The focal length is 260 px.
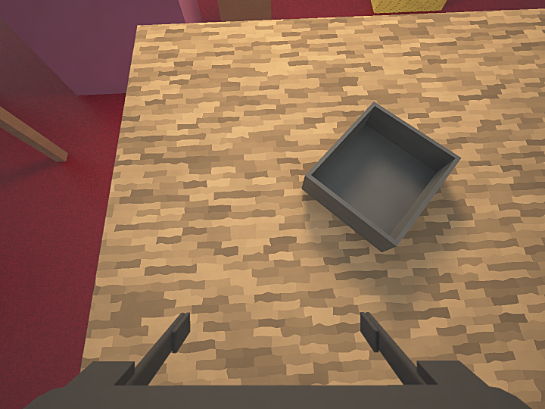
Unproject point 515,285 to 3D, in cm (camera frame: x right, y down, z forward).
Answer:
(32.6, 10.8, 34.7)

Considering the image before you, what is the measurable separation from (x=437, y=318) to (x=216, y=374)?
287 millimetres

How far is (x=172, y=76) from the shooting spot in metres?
0.468

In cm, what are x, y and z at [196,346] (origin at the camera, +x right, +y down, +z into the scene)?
(-9.5, 17.8, 32.4)

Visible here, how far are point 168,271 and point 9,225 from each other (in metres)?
1.523

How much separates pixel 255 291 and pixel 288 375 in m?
0.105

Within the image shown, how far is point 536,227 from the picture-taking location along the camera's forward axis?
0.374m

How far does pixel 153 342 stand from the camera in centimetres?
32.6

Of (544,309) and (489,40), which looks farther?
(489,40)

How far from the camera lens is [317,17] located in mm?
1798

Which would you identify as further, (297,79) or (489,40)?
(489,40)

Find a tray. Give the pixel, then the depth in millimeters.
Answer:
[380, 176], 397 millimeters

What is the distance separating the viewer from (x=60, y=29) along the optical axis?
1194 millimetres

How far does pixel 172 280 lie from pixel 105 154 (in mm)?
1402

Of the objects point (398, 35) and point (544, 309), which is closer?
point (544, 309)

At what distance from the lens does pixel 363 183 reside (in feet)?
1.292

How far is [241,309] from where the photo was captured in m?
0.338

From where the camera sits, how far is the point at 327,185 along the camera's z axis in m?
0.393
